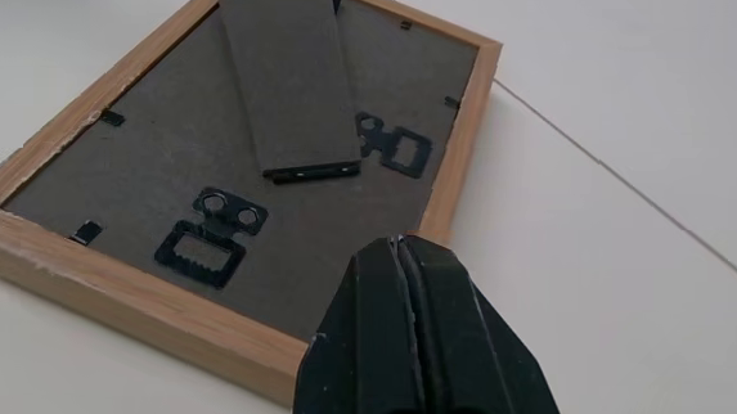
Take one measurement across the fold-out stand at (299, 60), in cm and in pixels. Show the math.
True size ≈ 4.2 cm
Edges: (234, 74), (343, 52)
Apparent size = sqrt((343 - 234)^2 + (74 - 52)^2) = 111 px
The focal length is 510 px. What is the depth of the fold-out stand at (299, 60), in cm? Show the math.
Depth = focal length * true size / apparent size = 510 * 4.2 / 111 = 19.3 cm
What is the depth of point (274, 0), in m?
0.20
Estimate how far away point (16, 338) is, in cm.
13.0
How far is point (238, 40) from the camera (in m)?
0.18
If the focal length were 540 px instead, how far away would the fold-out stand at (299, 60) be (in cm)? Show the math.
Depth = focal length * true size / apparent size = 540 * 4.2 / 111 = 20.4 cm
